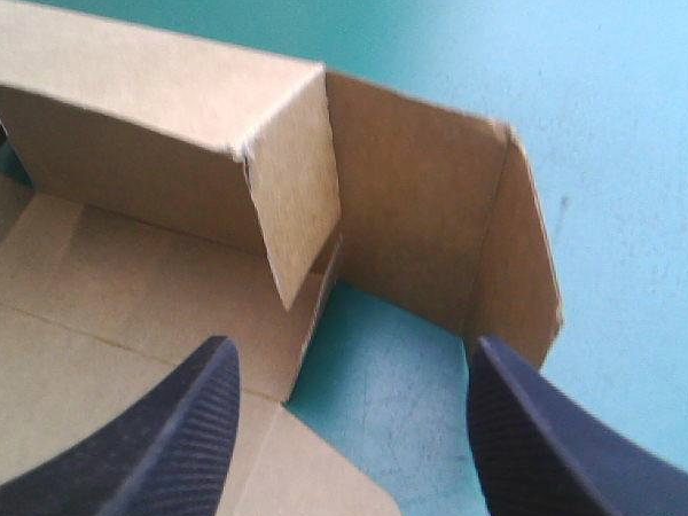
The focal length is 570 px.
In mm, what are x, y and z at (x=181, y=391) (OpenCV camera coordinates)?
(-27, 22, 94)

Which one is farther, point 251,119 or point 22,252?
point 22,252

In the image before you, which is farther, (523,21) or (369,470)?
(523,21)

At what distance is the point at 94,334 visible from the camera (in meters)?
0.42

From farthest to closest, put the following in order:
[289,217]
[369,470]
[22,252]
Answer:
1. [22,252]
2. [369,470]
3. [289,217]

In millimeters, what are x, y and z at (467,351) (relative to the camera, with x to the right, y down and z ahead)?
(84, 63, 390)

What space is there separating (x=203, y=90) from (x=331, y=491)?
24.8cm

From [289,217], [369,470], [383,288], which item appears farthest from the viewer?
[383,288]

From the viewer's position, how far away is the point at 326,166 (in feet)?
1.10

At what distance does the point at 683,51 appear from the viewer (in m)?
0.52

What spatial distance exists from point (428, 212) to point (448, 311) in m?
0.09

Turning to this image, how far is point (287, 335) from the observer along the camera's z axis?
0.41 meters

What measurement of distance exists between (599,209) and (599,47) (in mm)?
186

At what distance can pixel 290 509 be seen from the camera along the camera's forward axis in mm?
354

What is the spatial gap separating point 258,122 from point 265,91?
2.4 centimetres

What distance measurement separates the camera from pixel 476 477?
35.7 cm

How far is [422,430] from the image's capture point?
371mm

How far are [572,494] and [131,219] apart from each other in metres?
0.45

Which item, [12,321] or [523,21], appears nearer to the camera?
[12,321]

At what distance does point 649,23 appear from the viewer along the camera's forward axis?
21.24 inches

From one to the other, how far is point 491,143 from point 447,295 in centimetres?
12.9

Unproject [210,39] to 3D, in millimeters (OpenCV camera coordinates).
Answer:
(-139, -227, 580)

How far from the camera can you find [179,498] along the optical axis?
0.284 ft
